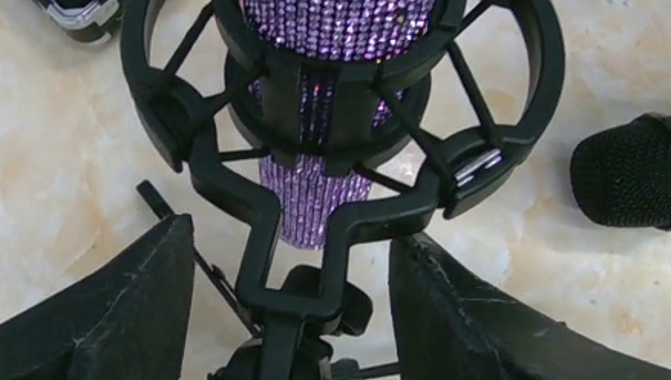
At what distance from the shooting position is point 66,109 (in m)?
0.324

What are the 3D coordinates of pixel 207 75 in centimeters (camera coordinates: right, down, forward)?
(-6.5, -5.8, 32.9)

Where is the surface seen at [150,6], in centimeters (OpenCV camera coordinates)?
(-4.1, -4.0, 14.1)

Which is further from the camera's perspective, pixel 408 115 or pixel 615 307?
pixel 615 307

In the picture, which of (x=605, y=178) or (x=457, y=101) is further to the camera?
(x=457, y=101)

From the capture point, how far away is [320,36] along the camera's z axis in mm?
118

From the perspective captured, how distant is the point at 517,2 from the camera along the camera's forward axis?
0.517 ft

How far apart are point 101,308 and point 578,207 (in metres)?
0.266

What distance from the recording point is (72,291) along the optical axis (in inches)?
3.91

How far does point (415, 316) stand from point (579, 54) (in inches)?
10.26

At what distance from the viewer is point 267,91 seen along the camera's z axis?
0.437ft

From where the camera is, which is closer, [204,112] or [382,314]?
[204,112]

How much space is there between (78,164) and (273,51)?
8.86 inches

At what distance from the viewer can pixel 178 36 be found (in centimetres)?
33.5

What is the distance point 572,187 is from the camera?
0.318m

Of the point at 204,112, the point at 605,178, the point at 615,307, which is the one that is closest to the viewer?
the point at 204,112

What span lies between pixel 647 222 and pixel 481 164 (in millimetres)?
185

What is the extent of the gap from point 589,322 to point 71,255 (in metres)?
0.237

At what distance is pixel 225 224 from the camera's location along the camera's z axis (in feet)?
1.019

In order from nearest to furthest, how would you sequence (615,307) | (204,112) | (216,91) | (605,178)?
(204,112)
(605,178)
(615,307)
(216,91)

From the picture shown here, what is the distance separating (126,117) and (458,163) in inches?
9.18

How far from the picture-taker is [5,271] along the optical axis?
30.3 centimetres

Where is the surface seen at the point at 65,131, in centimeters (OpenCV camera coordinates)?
(-13.6, -3.0, 32.1)
